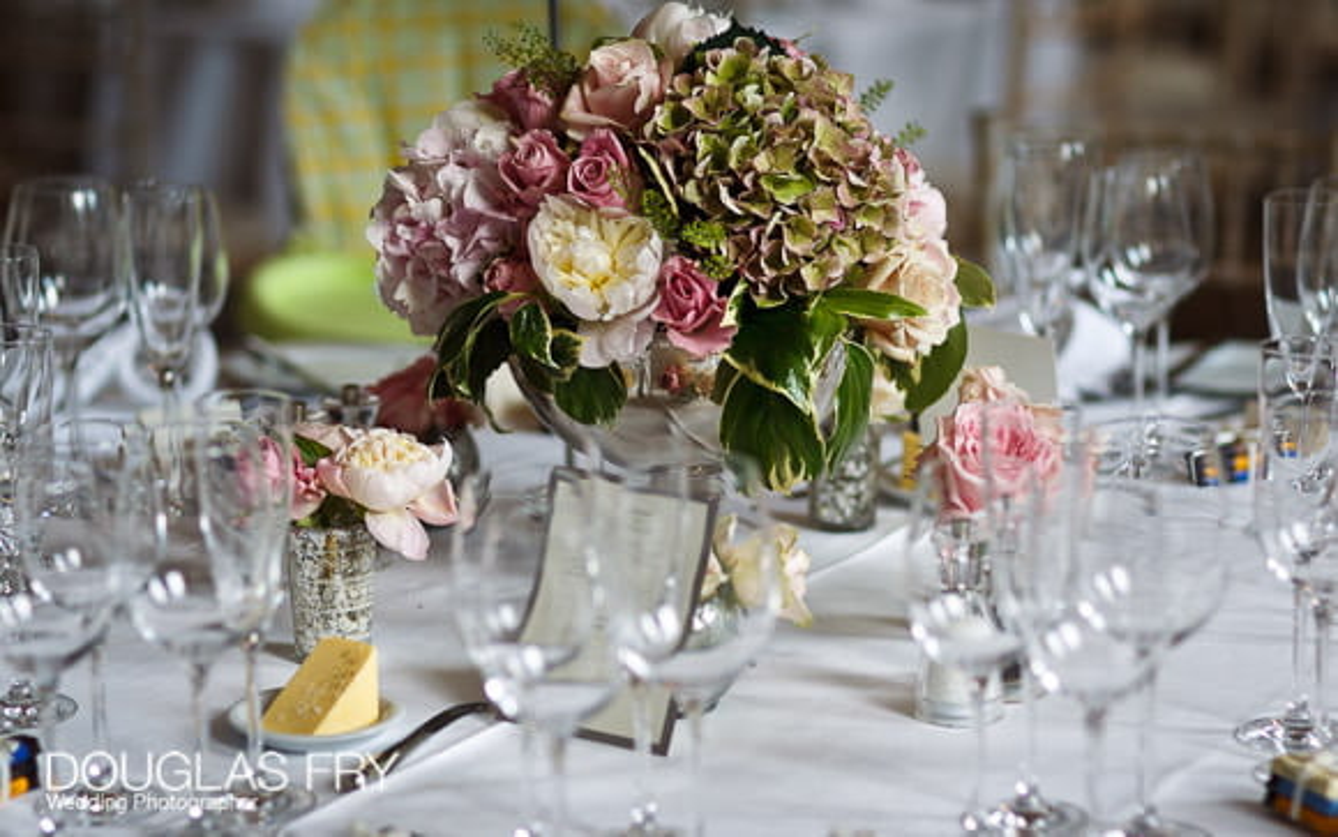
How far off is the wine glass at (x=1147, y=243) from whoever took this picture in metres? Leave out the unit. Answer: 2.13
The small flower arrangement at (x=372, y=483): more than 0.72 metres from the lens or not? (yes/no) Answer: Yes.
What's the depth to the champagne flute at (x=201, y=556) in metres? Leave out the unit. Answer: 1.39
